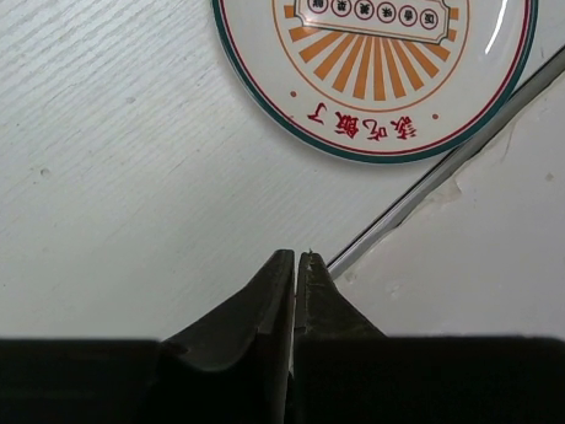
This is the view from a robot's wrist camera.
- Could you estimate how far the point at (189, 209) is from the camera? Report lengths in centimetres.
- 25.2cm
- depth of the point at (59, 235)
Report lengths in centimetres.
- 24.3cm
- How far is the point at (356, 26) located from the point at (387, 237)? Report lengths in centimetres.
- 11.6cm
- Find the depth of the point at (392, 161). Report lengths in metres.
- 0.255m
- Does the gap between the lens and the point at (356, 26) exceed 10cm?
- yes
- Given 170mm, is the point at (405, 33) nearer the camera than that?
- no
